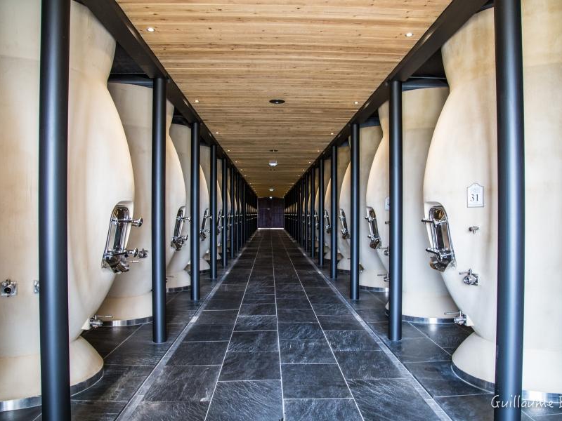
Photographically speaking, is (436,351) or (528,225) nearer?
(528,225)

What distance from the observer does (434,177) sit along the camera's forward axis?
10.4 feet

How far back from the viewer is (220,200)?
943 centimetres

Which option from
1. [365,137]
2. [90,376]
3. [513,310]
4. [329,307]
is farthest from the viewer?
[365,137]

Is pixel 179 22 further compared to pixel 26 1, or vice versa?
pixel 179 22

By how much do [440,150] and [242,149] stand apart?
6394mm

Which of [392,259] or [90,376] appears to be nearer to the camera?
[90,376]

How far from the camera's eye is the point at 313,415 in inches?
95.7

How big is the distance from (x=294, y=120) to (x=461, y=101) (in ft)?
11.7

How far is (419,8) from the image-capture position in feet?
9.33

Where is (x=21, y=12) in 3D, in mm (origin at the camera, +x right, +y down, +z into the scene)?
(-1654, -1261, 2547)

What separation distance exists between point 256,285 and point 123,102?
3795 mm

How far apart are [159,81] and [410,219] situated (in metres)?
3.09

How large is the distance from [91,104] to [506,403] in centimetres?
319

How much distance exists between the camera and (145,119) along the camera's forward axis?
14.9 feet

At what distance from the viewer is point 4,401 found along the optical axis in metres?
2.49

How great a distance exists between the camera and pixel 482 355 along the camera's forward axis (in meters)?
2.91

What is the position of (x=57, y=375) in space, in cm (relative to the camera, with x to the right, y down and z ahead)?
(-112, 83, 199)

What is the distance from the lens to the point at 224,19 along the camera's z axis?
301 cm

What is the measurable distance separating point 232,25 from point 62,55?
148 cm

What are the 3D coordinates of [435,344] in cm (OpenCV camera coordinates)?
(148, 129, 372)

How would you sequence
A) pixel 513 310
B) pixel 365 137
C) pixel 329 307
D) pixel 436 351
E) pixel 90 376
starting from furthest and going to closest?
pixel 365 137, pixel 329 307, pixel 436 351, pixel 90 376, pixel 513 310

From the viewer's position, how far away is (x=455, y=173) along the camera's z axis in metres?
2.96
